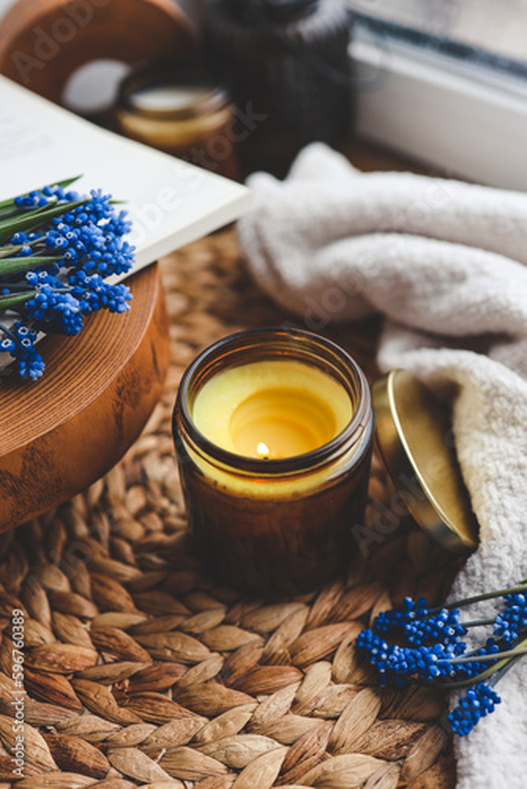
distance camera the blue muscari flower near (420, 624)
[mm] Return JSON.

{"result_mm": 443}

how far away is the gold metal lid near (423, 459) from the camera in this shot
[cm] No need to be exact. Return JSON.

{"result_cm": 48}

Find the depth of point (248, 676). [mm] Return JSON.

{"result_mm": 455}

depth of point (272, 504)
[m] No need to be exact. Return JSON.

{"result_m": 0.43}

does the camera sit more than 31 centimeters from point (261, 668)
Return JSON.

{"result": true}

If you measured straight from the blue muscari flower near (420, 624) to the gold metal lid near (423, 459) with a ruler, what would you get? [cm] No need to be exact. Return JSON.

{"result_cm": 7}

